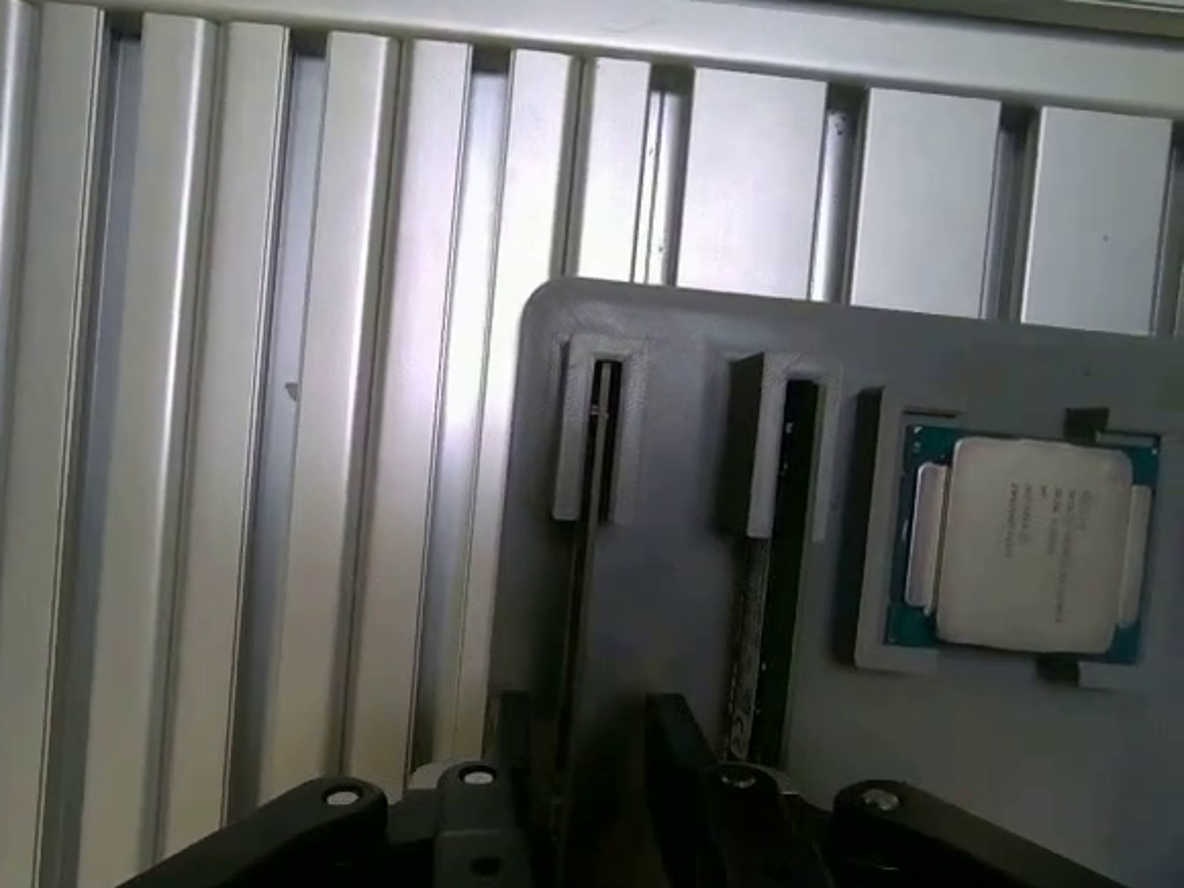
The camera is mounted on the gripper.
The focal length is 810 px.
Any idea how wide the processor chip is? Tell me briefly.
Answer:
The breadth of the processor chip is about 3.8 centimeters.
How far is the processor chip from where the picture was taken? Use a full sentence.
Answer:
The range from the camera to the processor chip is 16.0 centimeters.
Straight-line distance, the processor chip at (1021, 544) to the grey holder at (695, 341)? Use a full sentence.
Answer:
The 3D distance between the processor chip and the grey holder comes to 7.7 centimeters.
